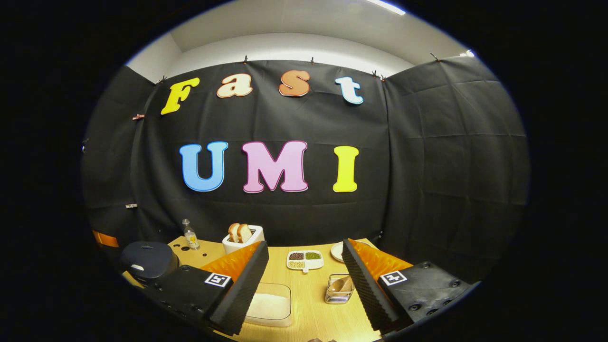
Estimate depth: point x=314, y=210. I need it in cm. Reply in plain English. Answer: The z-distance from the camera to point x=314, y=210 is 86.2 centimetres.
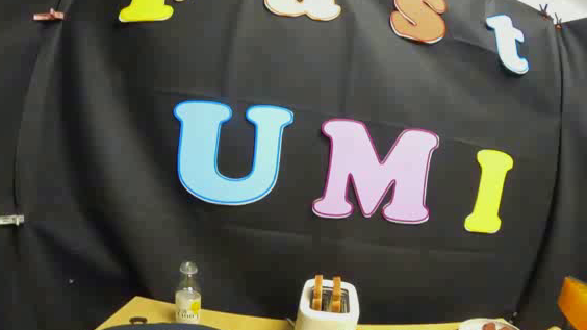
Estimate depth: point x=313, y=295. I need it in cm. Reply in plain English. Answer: The z-distance from the camera to point x=313, y=295 is 68.0 centimetres.
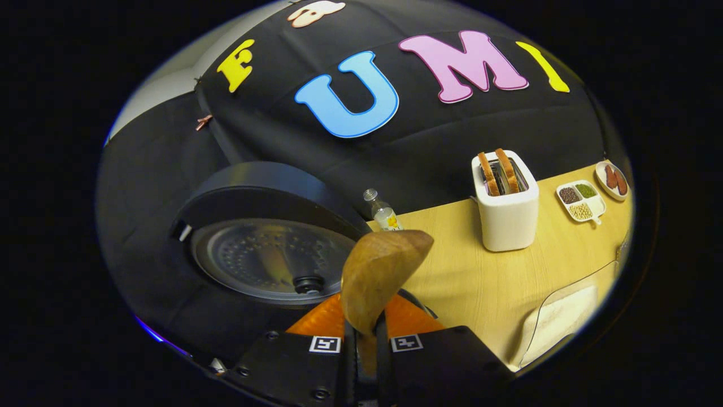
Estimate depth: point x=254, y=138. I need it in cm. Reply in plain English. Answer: The z-distance from the camera to point x=254, y=138 is 60.7 centimetres.
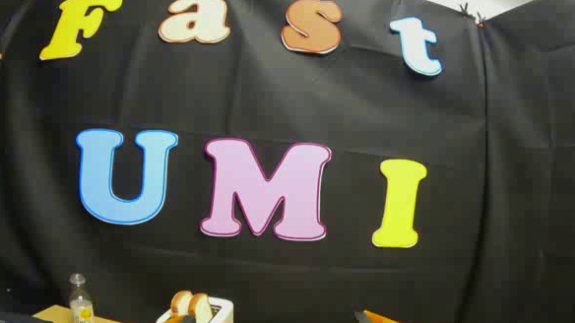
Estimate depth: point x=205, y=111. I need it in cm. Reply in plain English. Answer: The z-distance from the camera to point x=205, y=111 is 93.4 centimetres.
